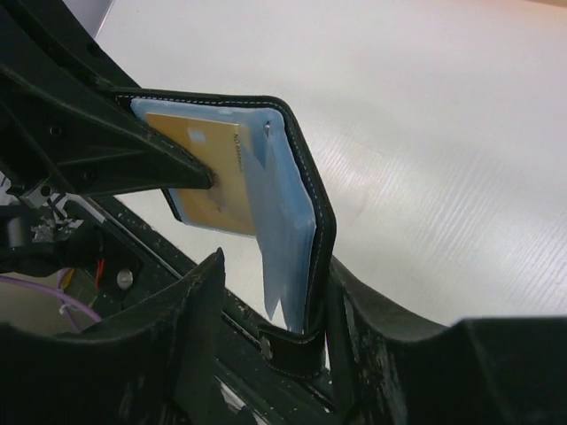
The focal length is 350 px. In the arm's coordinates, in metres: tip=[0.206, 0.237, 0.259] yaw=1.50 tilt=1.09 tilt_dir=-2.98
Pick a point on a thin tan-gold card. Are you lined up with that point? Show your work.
Thin tan-gold card: pixel (221, 207)
Spot straight below the gripper: (273, 260)
Offset right in the image ≈ -0.048 m
Offset up in the image ≈ 0.033 m
Image right, in the arm's axes = (cos(yaw), sin(yaw)) = (cos(1.50), sin(1.50)) = (0.071, 0.997)
Image up, in the arm's axes = (-sin(yaw), cos(yaw)) = (-0.997, 0.071)
Move = offset right × image right + offset up × image up = -0.048 × (0.071, 0.997) + 0.033 × (-0.997, 0.071) = (-0.036, -0.046) m
New position = tip + move = (0.206, 0.237) + (-0.036, -0.046) = (0.170, 0.191) m
Length of the move = √((-0.036)² + (-0.046)²) = 0.058 m
Lined up (within 0.02 m)? 0.058 ≥ 0.02, so no
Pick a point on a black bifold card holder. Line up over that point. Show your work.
Black bifold card holder: pixel (292, 350)
Spot straight below the gripper: (273, 260)
Offset right in the image ≈ 0.013 m
Offset up in the image ≈ -0.034 m
Image right, in the arm's axes = (cos(yaw), sin(yaw)) = (cos(1.50), sin(1.50)) = (0.071, 0.997)
Image up, in the arm's axes = (-sin(yaw), cos(yaw)) = (-0.997, 0.071)
Move = offset right × image right + offset up × image up = 0.013 × (0.071, 0.997) + (-0.034) × (-0.997, 0.071) = (0.035, 0.011) m
New position = tip + move = (0.206, 0.237) + (0.035, 0.011) = (0.241, 0.248) m
Length of the move = √(0.035² + 0.011²) = 0.037 m
Lined up before the move (within 0.02 m)? 0.037 ≥ 0.02, so no
